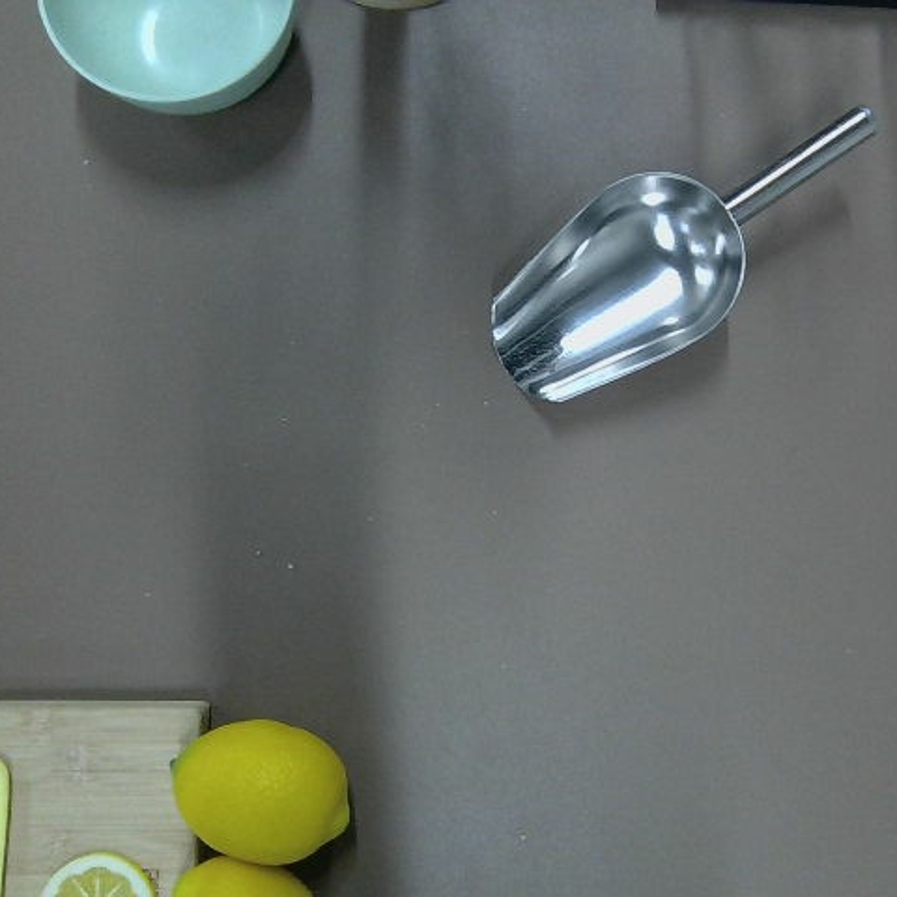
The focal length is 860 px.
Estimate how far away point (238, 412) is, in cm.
48.8
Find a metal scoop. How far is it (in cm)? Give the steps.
Pixel: (638, 279)
Edges: (629, 178), (736, 294)
Span in the image = √((736 − 629)² + (294 − 178)²) = 158 px
True span ≈ 8.6 cm
Distance from the camera = focal length × true span ÷ span in the image = 860 × 8.6 ÷ 158 = 46.8 cm
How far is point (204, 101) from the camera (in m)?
0.456
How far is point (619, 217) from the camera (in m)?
0.477
